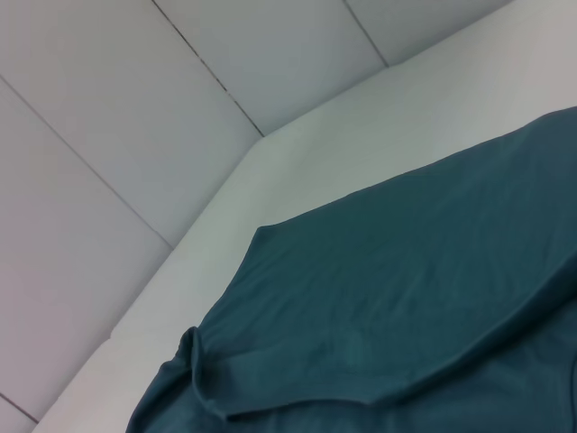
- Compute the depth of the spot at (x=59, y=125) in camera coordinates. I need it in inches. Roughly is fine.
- 39 inches from the camera.
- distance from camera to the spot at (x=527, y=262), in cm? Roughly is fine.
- The camera is 40 centimeters from the spot at (x=527, y=262).
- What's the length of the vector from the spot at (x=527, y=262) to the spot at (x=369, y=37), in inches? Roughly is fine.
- Roughly 28 inches in a straight line.
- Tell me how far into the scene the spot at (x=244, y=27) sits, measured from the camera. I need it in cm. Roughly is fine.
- I'd say 112 centimeters.
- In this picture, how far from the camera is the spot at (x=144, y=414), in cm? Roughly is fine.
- Roughly 59 centimeters from the viewpoint.
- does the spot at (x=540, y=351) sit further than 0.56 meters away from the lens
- no
